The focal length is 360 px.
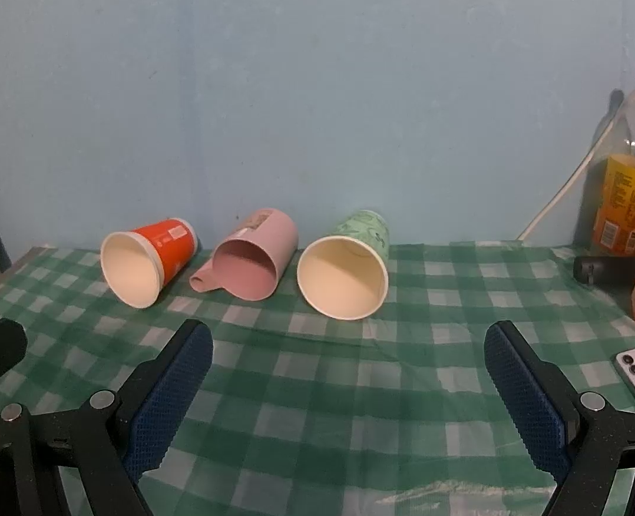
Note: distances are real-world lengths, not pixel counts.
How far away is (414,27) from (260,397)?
396 millimetres

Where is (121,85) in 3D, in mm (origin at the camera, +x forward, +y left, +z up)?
(386, 262, 215)

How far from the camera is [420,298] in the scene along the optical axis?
0.38 m

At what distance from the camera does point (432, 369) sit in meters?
0.29

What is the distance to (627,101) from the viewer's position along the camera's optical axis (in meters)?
0.32

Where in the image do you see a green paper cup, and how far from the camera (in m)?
(349,266), 0.362 m

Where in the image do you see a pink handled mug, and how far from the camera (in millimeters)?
[252,260], 432 millimeters

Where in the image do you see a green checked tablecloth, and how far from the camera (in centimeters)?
(364, 410), 26.0 centimeters

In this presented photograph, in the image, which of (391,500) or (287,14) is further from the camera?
(287,14)

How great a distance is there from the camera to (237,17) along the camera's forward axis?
1.115 ft

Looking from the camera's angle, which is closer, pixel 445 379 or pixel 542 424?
pixel 542 424

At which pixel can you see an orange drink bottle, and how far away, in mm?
(628, 176), 312 mm

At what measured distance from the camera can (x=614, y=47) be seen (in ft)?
0.96

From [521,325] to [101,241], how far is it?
583 mm

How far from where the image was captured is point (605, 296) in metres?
0.33

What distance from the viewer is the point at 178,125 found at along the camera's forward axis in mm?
409

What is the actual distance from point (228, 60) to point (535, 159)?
0.40 metres

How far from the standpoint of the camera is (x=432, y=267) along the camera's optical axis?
426 mm

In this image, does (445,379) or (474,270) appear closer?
(445,379)

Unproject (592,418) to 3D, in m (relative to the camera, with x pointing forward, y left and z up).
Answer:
(0.059, -0.060, -0.038)

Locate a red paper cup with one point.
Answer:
(148, 258)

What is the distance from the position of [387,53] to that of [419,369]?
325 mm
